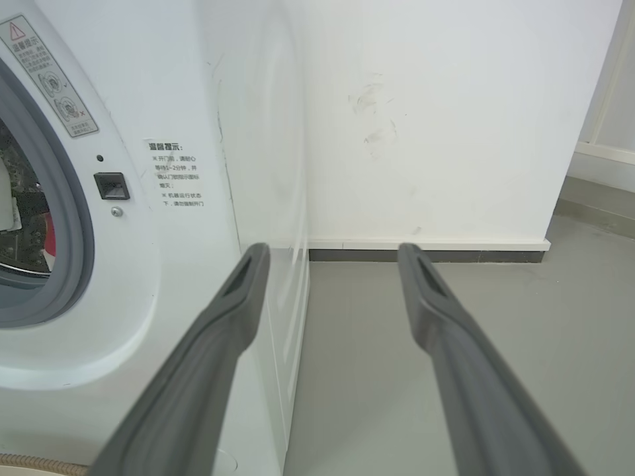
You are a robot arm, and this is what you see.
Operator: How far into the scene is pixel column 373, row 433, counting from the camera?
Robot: around 557 millimetres
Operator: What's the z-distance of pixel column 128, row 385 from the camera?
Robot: around 367 millimetres
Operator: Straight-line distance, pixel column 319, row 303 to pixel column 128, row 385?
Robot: around 530 millimetres
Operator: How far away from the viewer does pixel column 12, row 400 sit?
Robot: around 407 millimetres
